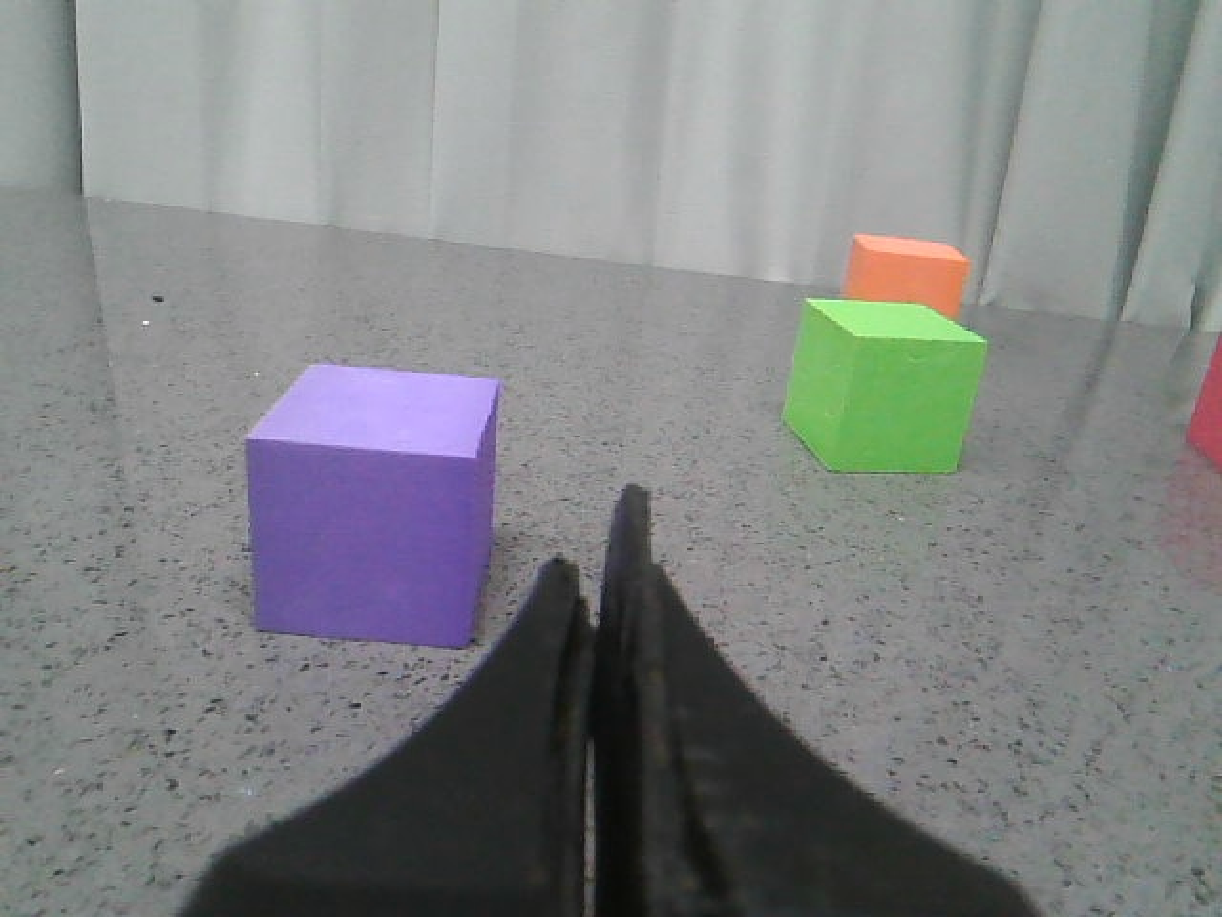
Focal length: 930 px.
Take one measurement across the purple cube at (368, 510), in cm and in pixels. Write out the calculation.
Real size ≈ 8.1 cm
Edges: (361, 638), (376, 369)
Apparent size = √((376 − 361)² + (638 − 369)²) = 269 px
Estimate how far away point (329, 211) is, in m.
0.761
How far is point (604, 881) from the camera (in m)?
0.093
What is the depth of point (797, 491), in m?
0.382
